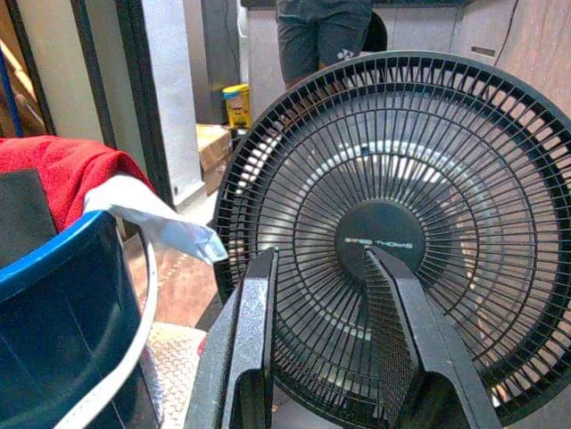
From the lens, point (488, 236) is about 0.301 metres away.
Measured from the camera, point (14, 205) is 0.307 metres away.
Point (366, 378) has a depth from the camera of 0.319 metres.
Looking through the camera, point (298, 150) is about 0.333 metres away.
